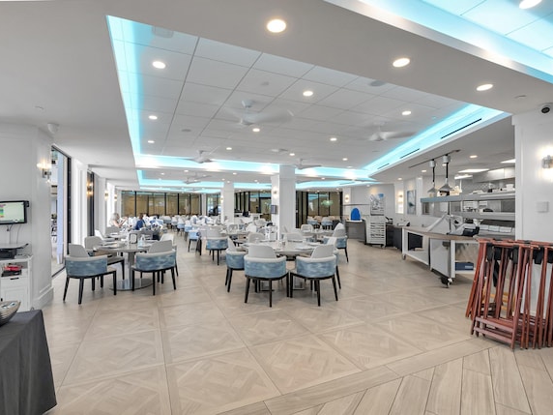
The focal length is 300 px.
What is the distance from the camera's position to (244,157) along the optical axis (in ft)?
32.8

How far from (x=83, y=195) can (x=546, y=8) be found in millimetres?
10597

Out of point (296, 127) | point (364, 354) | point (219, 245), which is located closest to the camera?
point (364, 354)

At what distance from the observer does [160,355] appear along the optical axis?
3095 mm

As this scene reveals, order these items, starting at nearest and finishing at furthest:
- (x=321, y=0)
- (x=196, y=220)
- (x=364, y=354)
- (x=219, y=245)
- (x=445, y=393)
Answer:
(x=321, y=0), (x=445, y=393), (x=364, y=354), (x=219, y=245), (x=196, y=220)

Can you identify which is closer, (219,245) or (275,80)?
(275,80)

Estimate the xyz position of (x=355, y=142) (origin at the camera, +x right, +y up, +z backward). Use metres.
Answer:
(2.07, 1.70, -7.93)

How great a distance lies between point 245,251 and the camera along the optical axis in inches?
230

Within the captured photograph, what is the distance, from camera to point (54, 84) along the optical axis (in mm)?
3089

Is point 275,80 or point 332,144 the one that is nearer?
point 275,80

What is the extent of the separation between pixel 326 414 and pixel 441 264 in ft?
16.7

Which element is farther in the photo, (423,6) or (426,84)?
(426,84)

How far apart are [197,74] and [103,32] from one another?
1836 mm

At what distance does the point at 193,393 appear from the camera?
2.48m

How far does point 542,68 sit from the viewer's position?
10.6ft

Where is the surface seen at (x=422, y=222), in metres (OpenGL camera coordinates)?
(5.73, -0.61, -11.93)

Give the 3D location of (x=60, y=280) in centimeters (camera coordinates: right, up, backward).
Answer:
(-463, -155, -637)

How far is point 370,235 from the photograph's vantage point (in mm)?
11985

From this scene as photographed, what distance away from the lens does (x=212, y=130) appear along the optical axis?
6.62m

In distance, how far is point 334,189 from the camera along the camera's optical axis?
21.3 meters

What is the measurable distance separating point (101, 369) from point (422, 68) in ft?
13.5

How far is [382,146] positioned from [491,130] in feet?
11.4

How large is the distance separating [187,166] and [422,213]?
9498mm
